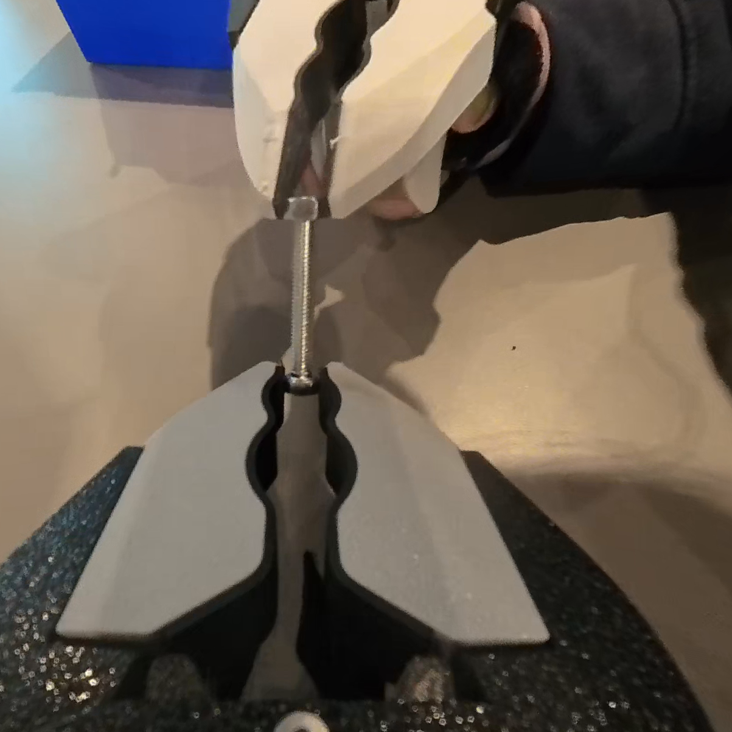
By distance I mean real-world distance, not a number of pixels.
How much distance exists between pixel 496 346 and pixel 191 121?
0.23 meters

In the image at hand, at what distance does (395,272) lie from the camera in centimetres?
22.8

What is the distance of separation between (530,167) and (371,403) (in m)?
0.18

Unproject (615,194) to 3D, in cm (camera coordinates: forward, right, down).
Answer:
(26.1, 11.5, -7.9)

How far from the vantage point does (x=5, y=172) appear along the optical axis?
269 millimetres

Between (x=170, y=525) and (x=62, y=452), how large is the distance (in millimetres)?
127

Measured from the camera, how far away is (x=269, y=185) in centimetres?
11.3

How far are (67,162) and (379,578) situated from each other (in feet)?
1.02

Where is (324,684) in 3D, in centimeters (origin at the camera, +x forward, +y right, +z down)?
(13.2, -1.3, 9.1)

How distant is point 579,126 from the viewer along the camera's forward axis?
0.24m

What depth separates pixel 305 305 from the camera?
11.8cm

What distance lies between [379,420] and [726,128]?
0.766 feet

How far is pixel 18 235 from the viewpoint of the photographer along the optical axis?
9.38 inches

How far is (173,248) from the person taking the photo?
0.23 metres

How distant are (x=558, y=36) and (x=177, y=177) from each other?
0.19m

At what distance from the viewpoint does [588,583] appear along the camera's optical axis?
0.242 ft

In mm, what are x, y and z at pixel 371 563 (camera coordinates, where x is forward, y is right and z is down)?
(71, 0, 30)

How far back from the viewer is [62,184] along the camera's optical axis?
0.26m
